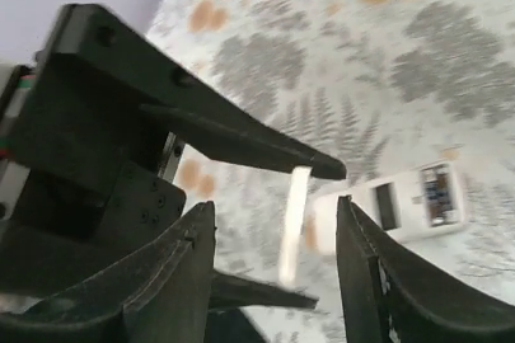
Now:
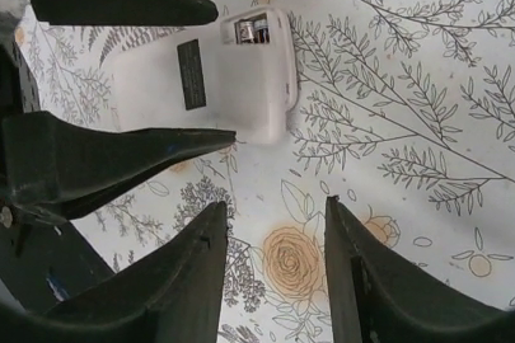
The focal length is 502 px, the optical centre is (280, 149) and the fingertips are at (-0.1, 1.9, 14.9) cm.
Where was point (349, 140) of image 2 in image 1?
[504, 267]
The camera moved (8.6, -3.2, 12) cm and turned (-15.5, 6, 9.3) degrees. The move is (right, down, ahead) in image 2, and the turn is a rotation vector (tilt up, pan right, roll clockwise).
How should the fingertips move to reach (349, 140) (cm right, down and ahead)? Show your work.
Match in image 1: (504, 267)
Lens distortion: small
Without the rotation = (504, 267) rotated by (15.5, -6, -9.3) degrees = (445, 96)
Shift in x = 445 - 349 = 96 px
Pixels from centre = 445 - 280 = 165 px
Depth = (focal length · move right - pixels from centre · move ahead) / shift = (502 · 8.6 - 165 · 12) / 96 = (4317.2 - 1980) / 96 = 2337.2 / 96 = 24.3 cm
Right of the camera = (x - centre x) · depth / focal length = (349 - 280) · 24.3 / 502 = 3.3 cm
Down from the camera = (y - centre y) · depth / focal length = (140 - 149) · 24.3 / 502 = -0.4 cm
From the fingertips = (right, down, depth) - fingertips = (3.3, -0.4, 24.3) - (-0.1, 1.9, 14.9) = (3.4, -2.3, 9.4) cm
Between the fingers? no
